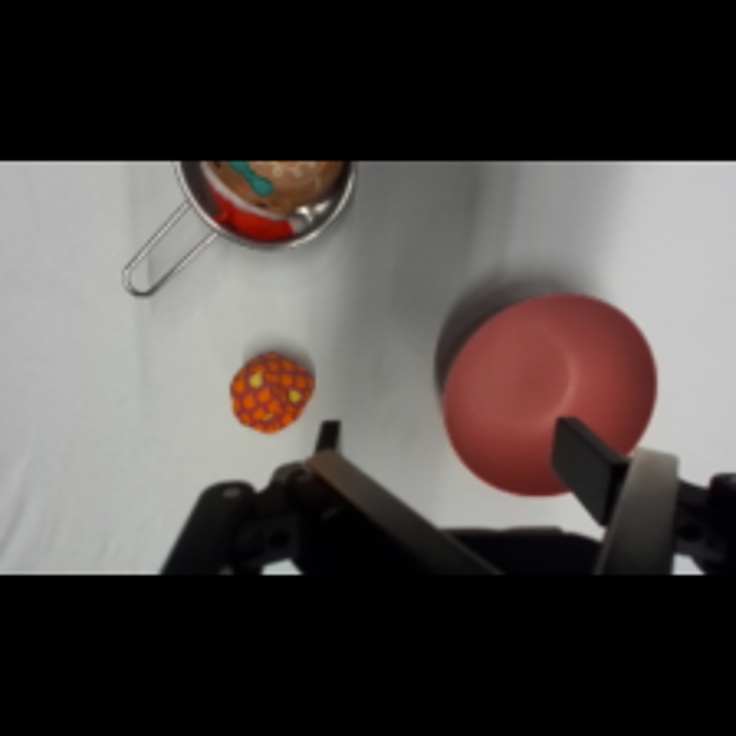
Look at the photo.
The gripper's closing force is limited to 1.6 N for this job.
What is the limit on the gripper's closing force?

1.6 N

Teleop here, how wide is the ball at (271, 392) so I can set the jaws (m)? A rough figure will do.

0.06 metres.

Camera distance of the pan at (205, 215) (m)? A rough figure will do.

0.30 metres.

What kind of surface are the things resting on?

They are resting on a plain, pale white or light grey surface.

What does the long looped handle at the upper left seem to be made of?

It seems to be made of shiny metal wire.

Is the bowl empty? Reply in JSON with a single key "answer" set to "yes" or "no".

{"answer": "yes"}

